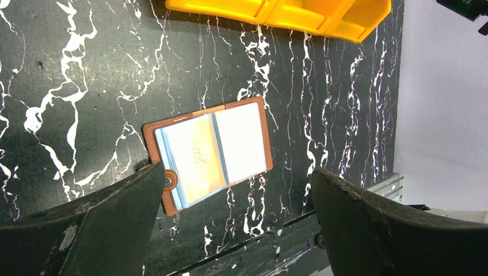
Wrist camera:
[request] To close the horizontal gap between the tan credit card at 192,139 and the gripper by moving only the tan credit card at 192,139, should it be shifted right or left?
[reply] Right.
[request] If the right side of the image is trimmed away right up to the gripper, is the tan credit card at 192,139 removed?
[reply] No.
